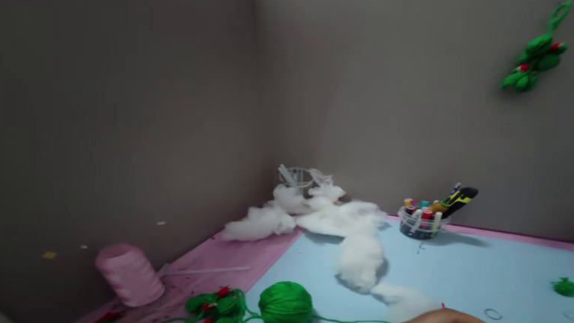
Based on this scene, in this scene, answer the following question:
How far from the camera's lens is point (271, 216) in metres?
0.45

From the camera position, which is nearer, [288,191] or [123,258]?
[123,258]

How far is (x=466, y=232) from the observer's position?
0.46m

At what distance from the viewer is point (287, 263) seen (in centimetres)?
37.2

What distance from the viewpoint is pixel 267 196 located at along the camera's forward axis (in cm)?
60.3

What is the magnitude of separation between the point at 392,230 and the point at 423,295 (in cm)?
21.9

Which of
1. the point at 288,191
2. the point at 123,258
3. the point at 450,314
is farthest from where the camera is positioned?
the point at 288,191

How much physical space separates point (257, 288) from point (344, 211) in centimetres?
26.6

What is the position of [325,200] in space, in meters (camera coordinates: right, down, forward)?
(0.088, 0.115, 0.514)

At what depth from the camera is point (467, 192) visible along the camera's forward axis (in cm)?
39.7

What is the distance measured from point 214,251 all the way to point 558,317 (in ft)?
1.76

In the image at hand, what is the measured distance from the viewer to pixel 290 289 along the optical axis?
0.25 metres

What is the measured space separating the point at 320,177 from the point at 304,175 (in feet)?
0.24

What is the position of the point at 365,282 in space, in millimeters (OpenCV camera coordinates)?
(113, 231, 292)

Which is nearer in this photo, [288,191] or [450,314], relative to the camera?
[450,314]

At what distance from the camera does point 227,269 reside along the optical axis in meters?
0.36

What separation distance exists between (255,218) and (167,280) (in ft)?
0.63

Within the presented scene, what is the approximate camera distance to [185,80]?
63.5 cm

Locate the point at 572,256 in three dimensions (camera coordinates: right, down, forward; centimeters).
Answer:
(54.5, 23.1, 35.5)

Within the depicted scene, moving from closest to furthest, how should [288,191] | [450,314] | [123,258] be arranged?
[450,314], [123,258], [288,191]

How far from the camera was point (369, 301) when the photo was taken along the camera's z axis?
10.60 inches

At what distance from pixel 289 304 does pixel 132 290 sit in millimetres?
209
